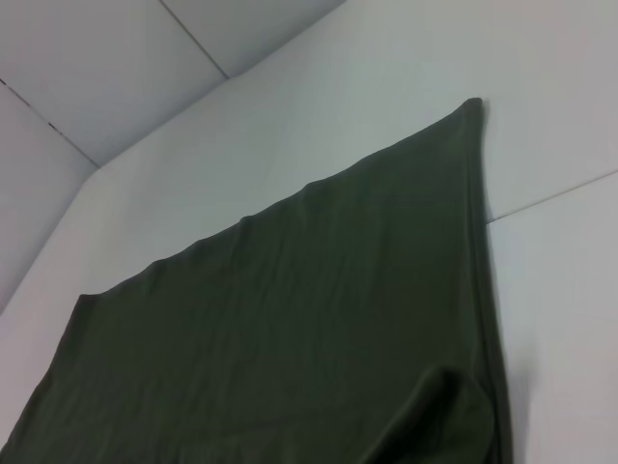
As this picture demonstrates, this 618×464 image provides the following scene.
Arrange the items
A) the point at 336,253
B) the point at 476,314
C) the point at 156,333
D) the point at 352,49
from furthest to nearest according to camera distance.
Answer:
the point at 352,49, the point at 156,333, the point at 336,253, the point at 476,314

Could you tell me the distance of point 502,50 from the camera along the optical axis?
1.605 feet

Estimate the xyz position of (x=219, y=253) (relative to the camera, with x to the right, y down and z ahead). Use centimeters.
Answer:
(-9.3, 2.0, 57.5)

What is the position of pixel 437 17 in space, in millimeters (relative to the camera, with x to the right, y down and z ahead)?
(130, -227, 621)

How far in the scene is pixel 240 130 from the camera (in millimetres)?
792

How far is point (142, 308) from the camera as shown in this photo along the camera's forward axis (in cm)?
60.3

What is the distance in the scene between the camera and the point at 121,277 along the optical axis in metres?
0.704

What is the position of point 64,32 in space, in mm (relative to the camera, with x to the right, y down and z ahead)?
(-433, -348, 1021)

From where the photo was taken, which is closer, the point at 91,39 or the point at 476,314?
the point at 476,314

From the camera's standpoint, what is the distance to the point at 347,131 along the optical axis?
576 mm

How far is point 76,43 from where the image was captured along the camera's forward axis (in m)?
1.032

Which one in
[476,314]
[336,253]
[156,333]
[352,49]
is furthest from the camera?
[352,49]

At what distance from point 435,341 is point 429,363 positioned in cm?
1.4

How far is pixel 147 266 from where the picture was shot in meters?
0.675

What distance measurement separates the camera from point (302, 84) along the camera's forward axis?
2.478 feet

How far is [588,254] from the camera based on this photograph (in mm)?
299

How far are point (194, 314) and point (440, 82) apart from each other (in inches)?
11.85

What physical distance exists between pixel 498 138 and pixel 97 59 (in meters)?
0.855

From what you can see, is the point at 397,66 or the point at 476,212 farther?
the point at 397,66

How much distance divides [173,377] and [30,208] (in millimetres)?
743

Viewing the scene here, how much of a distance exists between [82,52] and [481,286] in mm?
944

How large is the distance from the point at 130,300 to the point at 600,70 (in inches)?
19.50

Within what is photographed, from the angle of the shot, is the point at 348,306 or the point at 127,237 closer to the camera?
the point at 348,306
